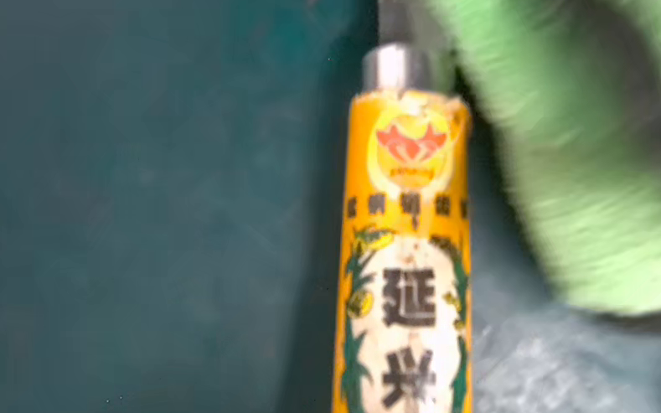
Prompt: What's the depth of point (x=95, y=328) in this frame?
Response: Approximately 9.8 cm.

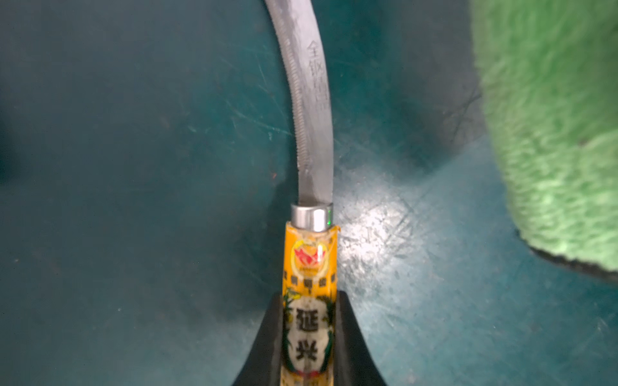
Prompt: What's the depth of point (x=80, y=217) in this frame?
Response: Approximately 8.8 cm.

